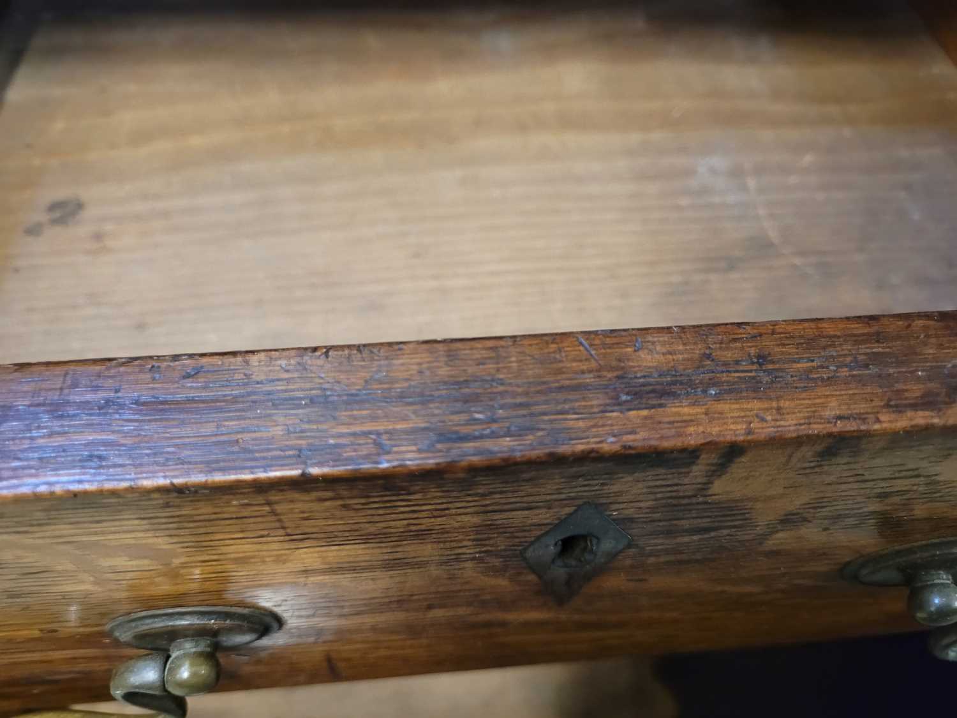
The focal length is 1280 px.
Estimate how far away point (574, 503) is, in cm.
23.3
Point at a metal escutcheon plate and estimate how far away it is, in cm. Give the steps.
Location: (192, 625)
Opposite edges: (106, 629), (281, 621)
Size in the image = √((281 − 106)² + (629 − 621)²) = 175 px
Actual size ≈ 3.5 cm
Depth = focal length × actual size / size in the image = 1280 × 3.5 / 175 = 25.6 cm
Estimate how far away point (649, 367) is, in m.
0.226
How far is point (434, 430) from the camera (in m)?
0.219
